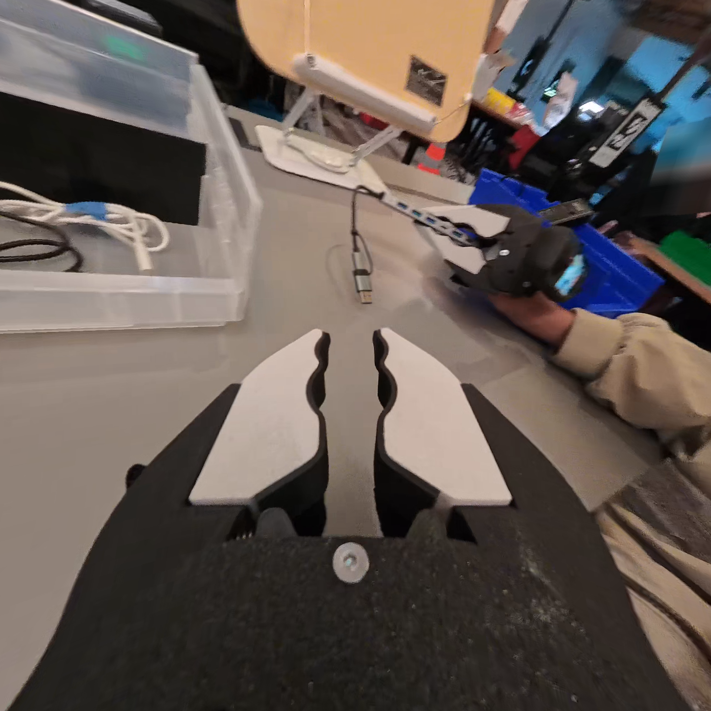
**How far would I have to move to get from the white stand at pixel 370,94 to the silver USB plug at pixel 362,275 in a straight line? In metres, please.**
A straight line from the white stand at pixel 370,94 to the silver USB plug at pixel 362,275 would be 0.268m long.

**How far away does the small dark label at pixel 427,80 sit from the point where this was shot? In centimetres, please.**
From the viewpoint of this photo, the small dark label at pixel 427,80 is 42.8cm away.

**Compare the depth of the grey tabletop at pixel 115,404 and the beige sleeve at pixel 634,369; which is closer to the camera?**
In the depth comparison of the grey tabletop at pixel 115,404 and the beige sleeve at pixel 634,369, the closer one is the grey tabletop.

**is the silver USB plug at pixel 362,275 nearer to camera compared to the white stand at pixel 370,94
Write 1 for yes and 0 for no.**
1

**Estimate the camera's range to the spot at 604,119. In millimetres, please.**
The spot at 604,119 lies at roughly 2481mm from the camera.

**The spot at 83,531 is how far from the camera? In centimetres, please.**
From the viewpoint of this photo, the spot at 83,531 is 13.3cm away.

